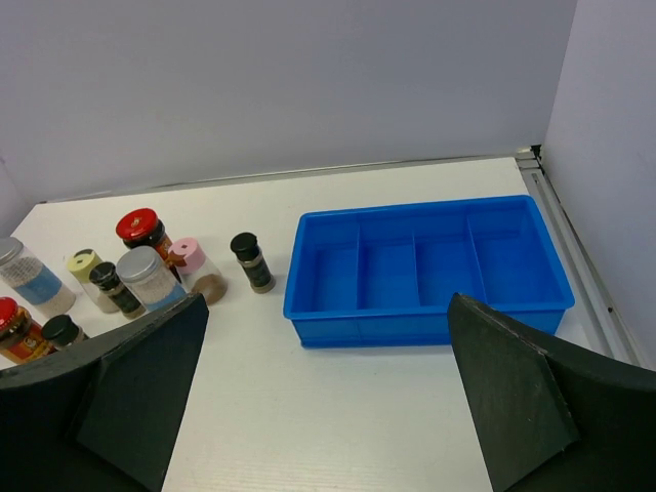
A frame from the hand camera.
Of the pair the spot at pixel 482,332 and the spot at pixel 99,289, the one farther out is the spot at pixel 99,289.
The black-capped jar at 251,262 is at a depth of 0.604 meters.
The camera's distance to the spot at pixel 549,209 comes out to 0.690 meters.
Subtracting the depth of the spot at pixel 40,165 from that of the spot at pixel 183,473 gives -0.458 meters.
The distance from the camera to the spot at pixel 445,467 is 0.436 meters.
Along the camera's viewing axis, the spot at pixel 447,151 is 0.822 meters out.
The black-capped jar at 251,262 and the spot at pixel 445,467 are 0.364 meters apart.
